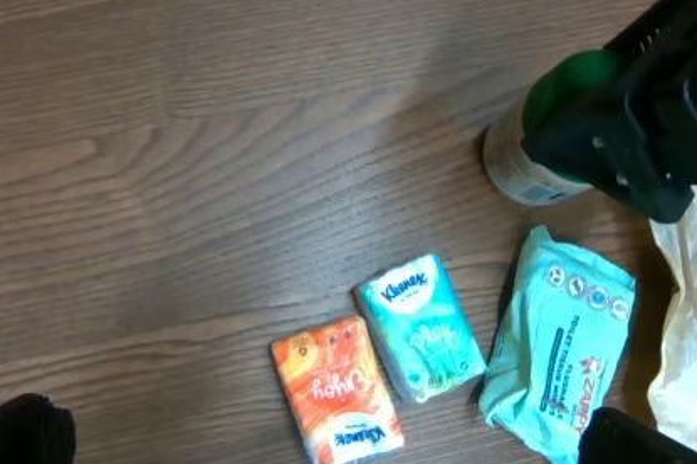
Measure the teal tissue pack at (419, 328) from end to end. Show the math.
Physical size ≈ 7.2 cm
Edges: (394, 269), (446, 390)
Size in the image = √((446 - 394)² + (390 - 269)²) = 132 px
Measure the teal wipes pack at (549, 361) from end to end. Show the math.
Physical size ≈ 11.7 cm
Edges: (522, 439), (589, 252)
Size in the image = √((589 - 522)² + (439 - 252)²) = 199 px
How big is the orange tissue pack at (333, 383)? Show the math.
Physical size ≈ 7.3 cm
Edges: (315, 330), (360, 460)
Size in the image = √((360 - 315)² + (460 - 330)²) = 138 px
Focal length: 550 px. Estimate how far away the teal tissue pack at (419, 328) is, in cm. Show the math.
Depth = focal length · physical size / size in the image = 550 · 7.2 / 132 = 30.0 cm
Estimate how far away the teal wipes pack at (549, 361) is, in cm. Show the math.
Depth = focal length · physical size / size in the image = 550 · 11.7 / 199 = 32.3 cm
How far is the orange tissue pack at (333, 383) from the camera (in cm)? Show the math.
Depth = focal length · physical size / size in the image = 550 · 7.3 / 138 = 29.1 cm
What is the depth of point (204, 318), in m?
0.32
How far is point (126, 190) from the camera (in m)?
0.33
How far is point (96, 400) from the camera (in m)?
0.31
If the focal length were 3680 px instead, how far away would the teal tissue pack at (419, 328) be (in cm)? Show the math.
Depth = focal length · physical size / size in the image = 3680 · 7.2 / 132 = 200.7 cm
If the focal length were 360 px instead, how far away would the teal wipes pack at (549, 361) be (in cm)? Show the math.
Depth = focal length · physical size / size in the image = 360 · 11.7 / 199 = 21.2 cm
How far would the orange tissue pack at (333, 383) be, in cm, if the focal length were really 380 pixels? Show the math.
Depth = focal length · physical size / size in the image = 380 · 7.3 / 138 = 20.1 cm
